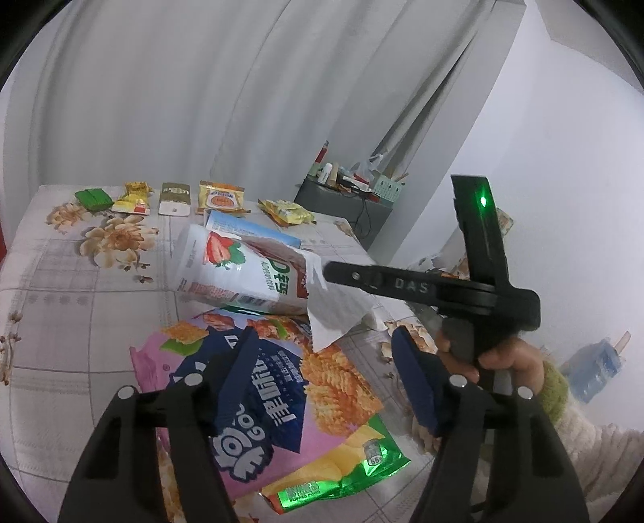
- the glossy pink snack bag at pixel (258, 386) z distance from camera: 6.0 inches
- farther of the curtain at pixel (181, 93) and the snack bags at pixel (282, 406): The curtain
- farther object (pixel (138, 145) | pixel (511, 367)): Pixel (138, 145)
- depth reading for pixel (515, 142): 48.7 inches
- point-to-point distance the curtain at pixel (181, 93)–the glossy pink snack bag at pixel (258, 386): 37.4 inches
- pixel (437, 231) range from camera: 64.2 inches
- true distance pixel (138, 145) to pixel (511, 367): 42.7 inches
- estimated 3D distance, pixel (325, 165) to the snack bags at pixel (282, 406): 44.0 inches
